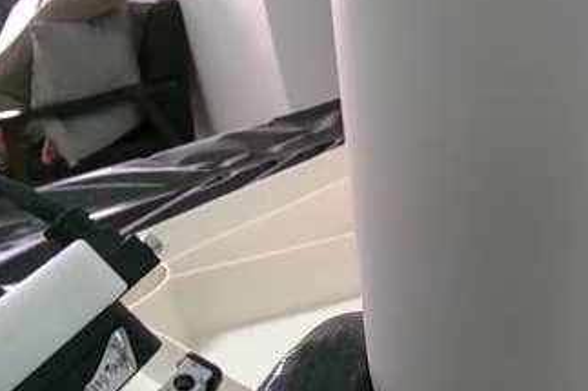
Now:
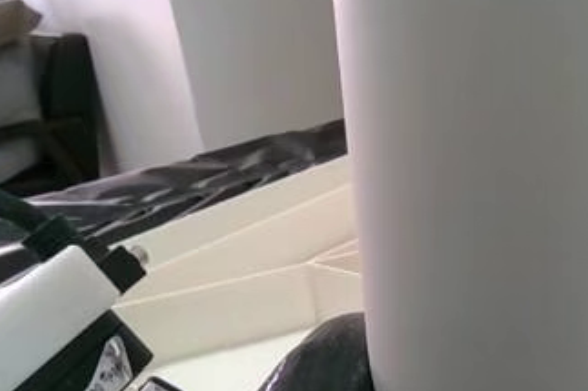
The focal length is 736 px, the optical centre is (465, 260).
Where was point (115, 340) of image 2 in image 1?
[120, 333]
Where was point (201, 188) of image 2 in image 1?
[276, 152]
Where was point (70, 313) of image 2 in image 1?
[72, 310]
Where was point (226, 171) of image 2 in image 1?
[301, 135]
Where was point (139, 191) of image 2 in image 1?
[217, 157]
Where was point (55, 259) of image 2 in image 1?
[59, 256]
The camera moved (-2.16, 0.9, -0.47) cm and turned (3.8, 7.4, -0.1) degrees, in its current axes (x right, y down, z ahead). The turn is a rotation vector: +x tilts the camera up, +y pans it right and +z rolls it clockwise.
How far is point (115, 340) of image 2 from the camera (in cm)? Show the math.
In image 1: (120, 333)
Lens distortion: small
Corrected for the turn = (120, 333) rotated by (-3.8, -7.4, 0.1) degrees = (-8, 389)
Shift in x = -8 − 115 = -123 px
Pixels from centre = -8 − 465 = -473 px
Depth = (focal length × move right − pixels from centre × move ahead) ÷ shift = (736 × (-2.16) − (-473) × (-0.47)) ÷ (-123) = (-1589.76 − 222.31) ÷ (-123) = -1812.07 ÷ (-123) = 14.7 cm
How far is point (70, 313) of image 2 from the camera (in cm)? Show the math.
In image 1: (72, 310)
Lens distortion: small
Corrected for the turn = (72, 310) rotated by (-3.8, -7.4, 0.1) degrees = (-64, 365)
Shift in x = -64 − 70 = -134 px
Pixels from centre = -64 − 465 = -529 px
Depth = (focal length × move right − pixels from centre × move ahead) ÷ shift = (736 × (-2.16) − (-529) × (-0.47)) ÷ (-134) = (-1589.76 − 248.63) ÷ (-134) = -1838.39 ÷ (-134) = 13.7 cm
